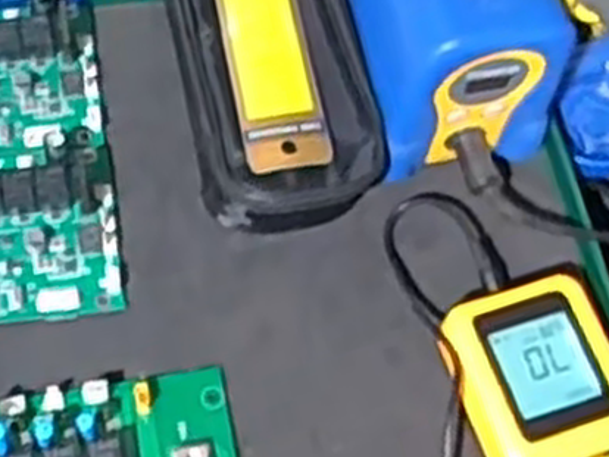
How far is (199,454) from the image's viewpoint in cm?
51.0

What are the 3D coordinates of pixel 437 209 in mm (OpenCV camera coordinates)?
(66, -10, 573)

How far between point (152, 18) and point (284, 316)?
18.2cm

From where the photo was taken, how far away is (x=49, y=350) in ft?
1.736

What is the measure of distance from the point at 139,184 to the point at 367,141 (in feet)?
0.399

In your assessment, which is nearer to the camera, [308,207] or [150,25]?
[308,207]

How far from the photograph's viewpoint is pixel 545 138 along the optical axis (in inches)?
23.77

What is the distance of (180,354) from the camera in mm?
537

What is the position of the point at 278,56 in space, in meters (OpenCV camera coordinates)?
(-0.013, -0.086, 0.564)

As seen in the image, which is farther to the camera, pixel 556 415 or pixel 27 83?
pixel 27 83

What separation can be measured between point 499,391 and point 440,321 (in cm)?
4.3

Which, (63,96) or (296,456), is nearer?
(296,456)

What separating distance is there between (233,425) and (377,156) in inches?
5.71

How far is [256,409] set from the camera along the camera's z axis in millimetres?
532

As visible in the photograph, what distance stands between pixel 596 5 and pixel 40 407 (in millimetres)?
336

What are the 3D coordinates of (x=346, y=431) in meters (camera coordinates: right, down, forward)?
(0.019, 0.093, 0.530)

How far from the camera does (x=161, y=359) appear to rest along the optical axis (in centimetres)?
53.4

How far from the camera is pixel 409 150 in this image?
1.916 feet

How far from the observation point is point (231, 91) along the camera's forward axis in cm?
55.2

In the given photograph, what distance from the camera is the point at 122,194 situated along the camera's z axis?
0.580m

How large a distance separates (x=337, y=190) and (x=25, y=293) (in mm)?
157
